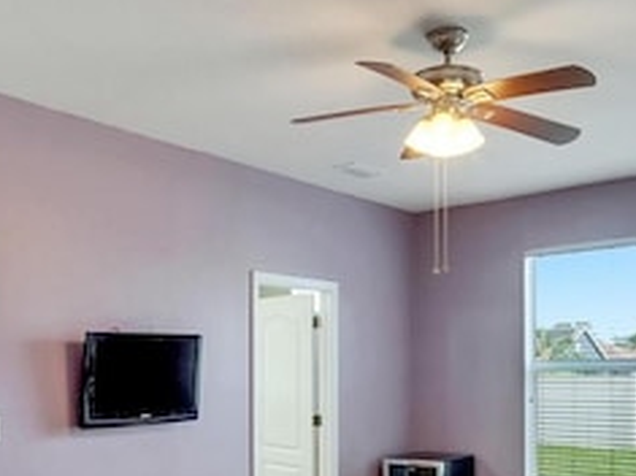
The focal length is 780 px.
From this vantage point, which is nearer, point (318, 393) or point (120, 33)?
point (120, 33)

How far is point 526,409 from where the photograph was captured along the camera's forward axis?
5.74m

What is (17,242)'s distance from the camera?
396 centimetres

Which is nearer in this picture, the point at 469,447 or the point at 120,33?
the point at 120,33

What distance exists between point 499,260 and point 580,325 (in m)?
0.80

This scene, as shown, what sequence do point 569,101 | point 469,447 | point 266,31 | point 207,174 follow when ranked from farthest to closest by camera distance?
point 469,447
point 207,174
point 569,101
point 266,31

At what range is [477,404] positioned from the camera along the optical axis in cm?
602

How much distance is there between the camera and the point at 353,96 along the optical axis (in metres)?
3.98

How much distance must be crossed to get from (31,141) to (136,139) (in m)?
0.66

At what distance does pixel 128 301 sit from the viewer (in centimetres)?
442

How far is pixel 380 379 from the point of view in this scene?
6154 millimetres

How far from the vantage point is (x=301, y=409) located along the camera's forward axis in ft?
19.2

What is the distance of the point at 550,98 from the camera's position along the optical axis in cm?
401

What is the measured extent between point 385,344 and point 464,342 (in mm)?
626

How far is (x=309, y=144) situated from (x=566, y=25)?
1905 mm

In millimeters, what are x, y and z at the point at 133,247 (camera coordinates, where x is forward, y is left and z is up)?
(4494, 1052, -77)

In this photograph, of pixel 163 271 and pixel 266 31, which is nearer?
pixel 266 31

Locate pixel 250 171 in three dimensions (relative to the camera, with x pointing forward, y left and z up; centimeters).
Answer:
(531, 45, 40)

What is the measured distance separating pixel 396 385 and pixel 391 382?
84 mm

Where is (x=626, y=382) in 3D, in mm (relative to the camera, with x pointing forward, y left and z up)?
(5409, -2178, -1038)

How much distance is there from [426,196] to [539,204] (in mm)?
846

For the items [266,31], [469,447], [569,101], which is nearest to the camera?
[266,31]

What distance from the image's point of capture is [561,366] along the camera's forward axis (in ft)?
18.7
